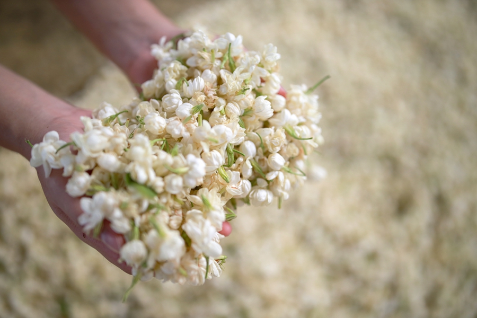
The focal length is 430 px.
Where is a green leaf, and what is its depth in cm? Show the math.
Location: (140, 187)
Opposite edges: (124, 177), (155, 196)
Apparent size = √((155 - 124)² + (196 - 177)²) = 36 px
True size ≈ 2.4 cm
Distance = focal length · true size / apparent size = 430 · 2.4 / 36 = 28.7 cm
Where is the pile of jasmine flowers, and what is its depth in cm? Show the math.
Location: (187, 153)
Opposite edges: (86, 230), (321, 81)
Apparent size = √((321 - 86)² + (230 - 81)²) = 278 px
True size ≈ 20.5 cm
Distance = focal length · true size / apparent size = 430 · 20.5 / 278 = 31.7 cm
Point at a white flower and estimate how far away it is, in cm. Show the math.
Location: (201, 234)
Opposite edges: (187, 211), (215, 257)
Apparent size = √((215 - 187)² + (257 - 211)²) = 54 px
True size ≈ 3.6 cm
Distance = focal length · true size / apparent size = 430 · 3.6 / 54 = 28.7 cm
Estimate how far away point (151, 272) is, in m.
0.289
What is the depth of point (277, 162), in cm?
34.6
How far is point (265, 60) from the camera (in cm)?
36.2
